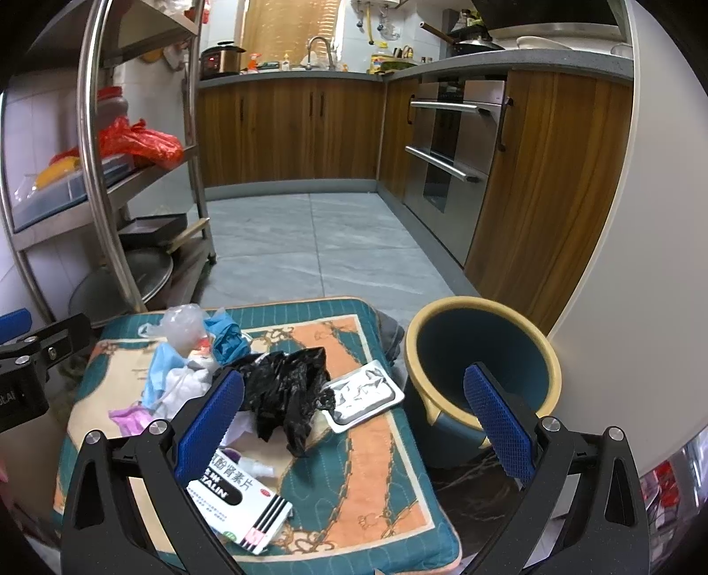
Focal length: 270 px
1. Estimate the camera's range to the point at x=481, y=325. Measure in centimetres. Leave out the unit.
45.8
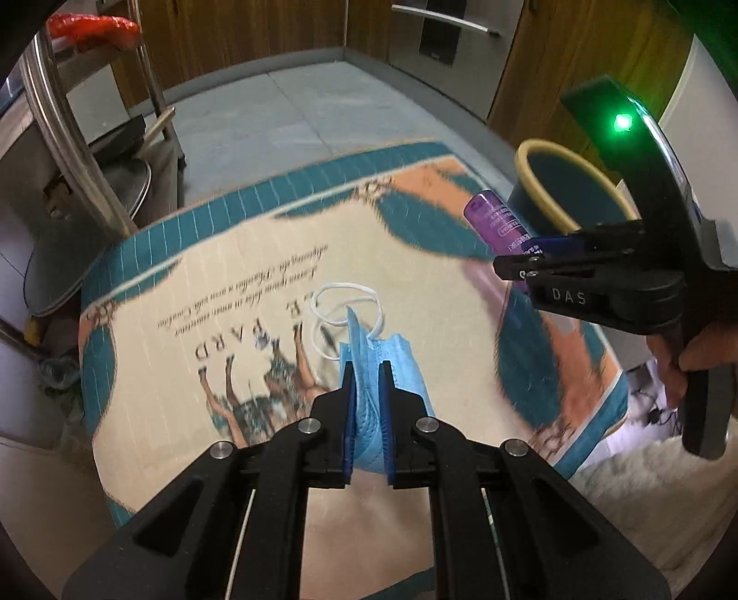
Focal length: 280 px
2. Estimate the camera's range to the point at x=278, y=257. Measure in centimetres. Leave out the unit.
24.1
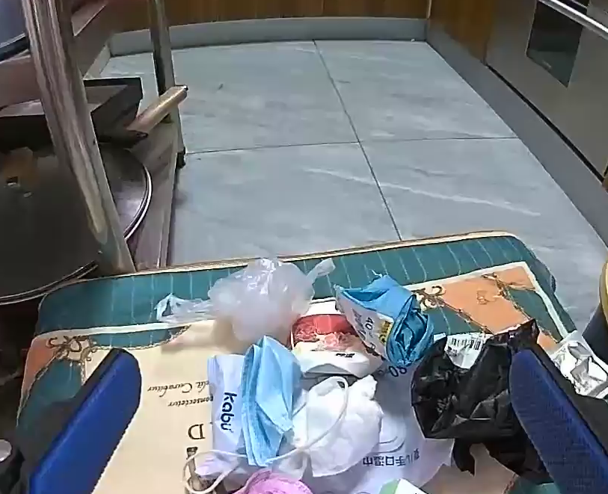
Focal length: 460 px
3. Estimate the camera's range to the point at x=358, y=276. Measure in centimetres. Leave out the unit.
43.9
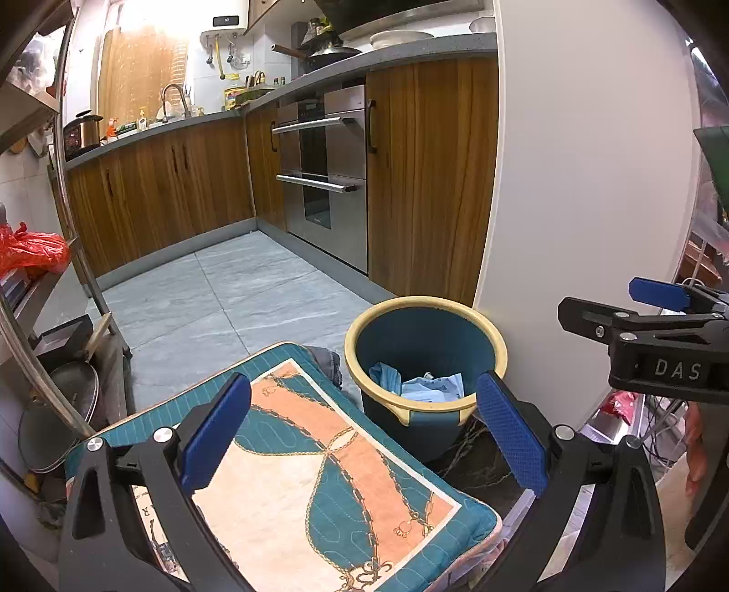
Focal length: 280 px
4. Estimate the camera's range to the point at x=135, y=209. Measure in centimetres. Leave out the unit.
108.9
